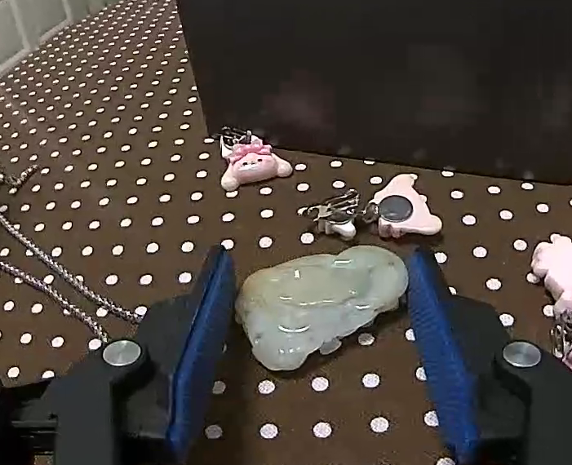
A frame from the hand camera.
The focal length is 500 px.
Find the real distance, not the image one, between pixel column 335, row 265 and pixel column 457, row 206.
47 millimetres
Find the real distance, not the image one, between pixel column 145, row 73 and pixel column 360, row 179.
147 millimetres
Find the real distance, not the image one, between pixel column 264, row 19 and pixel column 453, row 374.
118 millimetres
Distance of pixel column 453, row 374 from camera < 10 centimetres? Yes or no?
yes
